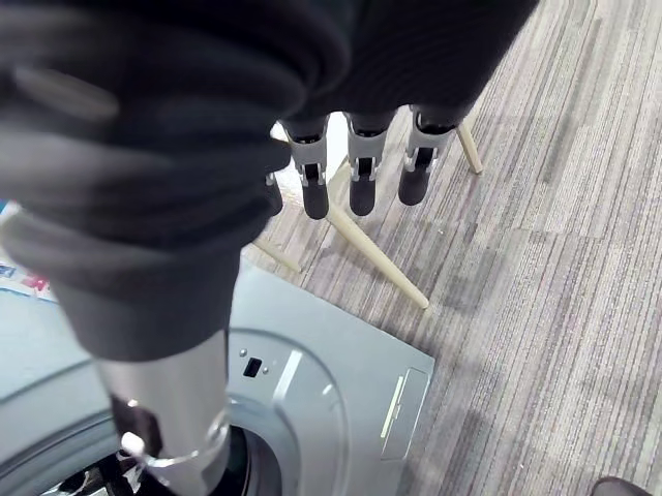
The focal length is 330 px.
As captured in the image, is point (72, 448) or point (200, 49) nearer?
point (200, 49)

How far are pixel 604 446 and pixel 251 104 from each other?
573mm

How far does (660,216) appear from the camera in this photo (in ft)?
1.529

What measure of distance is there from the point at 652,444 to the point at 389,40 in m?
0.563

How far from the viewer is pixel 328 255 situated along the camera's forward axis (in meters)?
0.818

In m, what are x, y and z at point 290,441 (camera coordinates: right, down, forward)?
(-0.025, 0.173, 0.316)

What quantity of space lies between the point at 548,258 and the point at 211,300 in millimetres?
608

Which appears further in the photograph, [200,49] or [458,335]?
[458,335]

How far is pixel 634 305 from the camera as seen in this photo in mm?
443

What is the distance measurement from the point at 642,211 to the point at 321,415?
1.818 feet

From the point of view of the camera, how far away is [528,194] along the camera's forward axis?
58.8 centimetres

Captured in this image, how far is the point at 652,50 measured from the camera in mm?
565

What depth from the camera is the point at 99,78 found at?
0.040 m

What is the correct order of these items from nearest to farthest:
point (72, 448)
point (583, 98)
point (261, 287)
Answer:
1. point (72, 448)
2. point (261, 287)
3. point (583, 98)

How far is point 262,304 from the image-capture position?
0.865ft

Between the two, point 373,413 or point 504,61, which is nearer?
point 373,413

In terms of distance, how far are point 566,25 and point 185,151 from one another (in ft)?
3.223

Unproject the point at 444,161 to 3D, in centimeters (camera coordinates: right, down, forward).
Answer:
(28.6, -22.7, 72.8)

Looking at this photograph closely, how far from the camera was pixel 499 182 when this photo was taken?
2.069 ft

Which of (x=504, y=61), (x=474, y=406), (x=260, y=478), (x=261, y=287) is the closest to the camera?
(x=261, y=287)

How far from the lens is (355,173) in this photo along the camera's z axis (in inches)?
7.02

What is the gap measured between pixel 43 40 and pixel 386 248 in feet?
2.332

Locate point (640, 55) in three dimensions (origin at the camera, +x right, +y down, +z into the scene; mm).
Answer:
(588, -377, 573)
